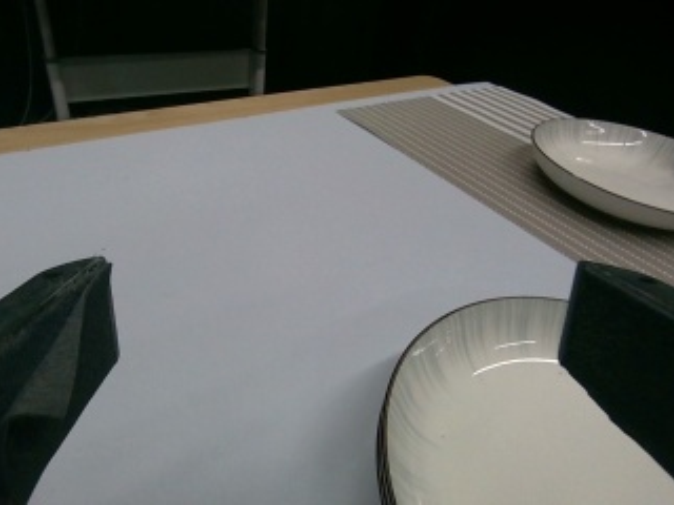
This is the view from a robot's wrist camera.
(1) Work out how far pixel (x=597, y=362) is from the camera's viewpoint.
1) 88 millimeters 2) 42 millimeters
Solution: 1) 88 millimeters
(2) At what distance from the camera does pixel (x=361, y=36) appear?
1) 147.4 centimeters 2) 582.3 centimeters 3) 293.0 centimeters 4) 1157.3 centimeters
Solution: 1) 147.4 centimeters
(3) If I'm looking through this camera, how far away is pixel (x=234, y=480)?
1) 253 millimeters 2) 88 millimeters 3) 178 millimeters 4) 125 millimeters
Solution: 3) 178 millimeters
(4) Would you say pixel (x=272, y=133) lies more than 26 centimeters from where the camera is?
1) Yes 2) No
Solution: 1) Yes
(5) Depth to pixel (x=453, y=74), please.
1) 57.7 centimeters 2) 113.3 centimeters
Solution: 2) 113.3 centimeters
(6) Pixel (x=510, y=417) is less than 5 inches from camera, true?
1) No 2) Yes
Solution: 1) No
